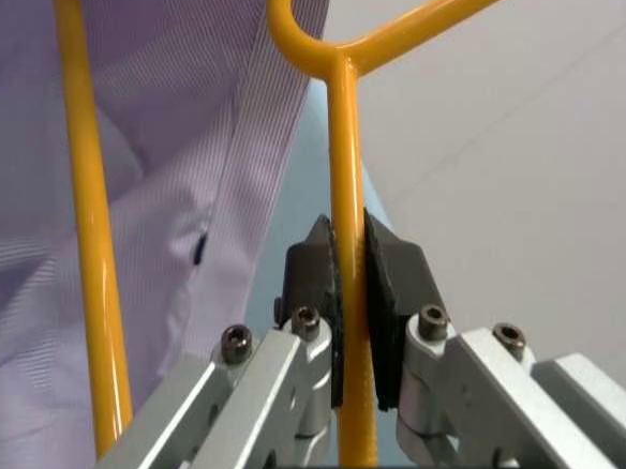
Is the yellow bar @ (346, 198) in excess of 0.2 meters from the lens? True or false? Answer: False
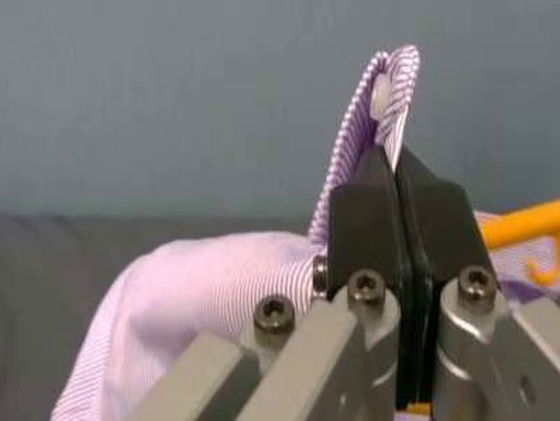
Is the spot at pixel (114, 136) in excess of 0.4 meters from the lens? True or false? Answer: True
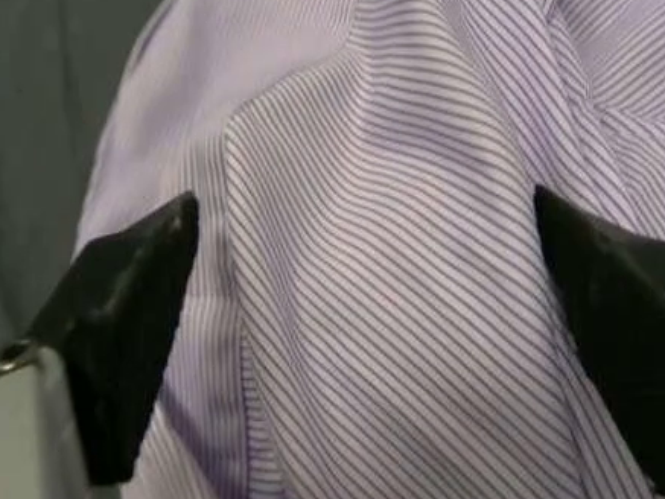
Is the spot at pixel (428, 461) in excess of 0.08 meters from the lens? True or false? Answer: True
